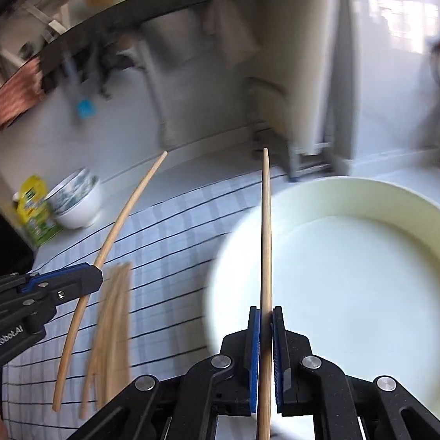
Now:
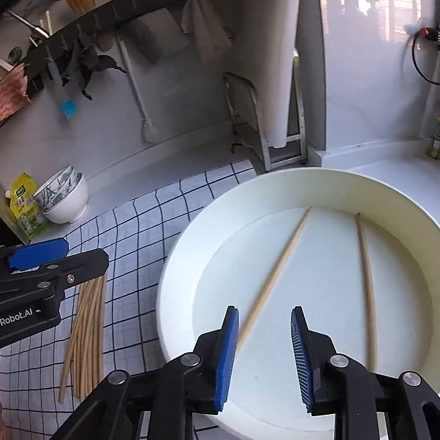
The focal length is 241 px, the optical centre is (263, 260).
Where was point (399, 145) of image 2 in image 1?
[419, 154]
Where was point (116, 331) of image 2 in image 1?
[145, 343]
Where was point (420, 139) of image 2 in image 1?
[436, 147]
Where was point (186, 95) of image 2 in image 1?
[206, 99]
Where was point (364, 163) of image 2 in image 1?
[386, 171]
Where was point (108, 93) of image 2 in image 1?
[125, 94]
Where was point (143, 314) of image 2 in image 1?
[175, 325]
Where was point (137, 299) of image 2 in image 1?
[168, 309]
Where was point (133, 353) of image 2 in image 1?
[167, 366]
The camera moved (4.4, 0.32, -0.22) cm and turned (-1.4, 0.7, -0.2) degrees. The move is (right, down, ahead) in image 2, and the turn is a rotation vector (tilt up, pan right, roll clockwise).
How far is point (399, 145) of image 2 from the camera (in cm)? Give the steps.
In image 1: (419, 154)
Lens distortion: too large to triangulate
Estimated depth ≈ 38.4 cm
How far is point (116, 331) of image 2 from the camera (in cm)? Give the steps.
In image 1: (145, 343)
Lens distortion: too large to triangulate
Estimated depth ≈ 26.8 cm
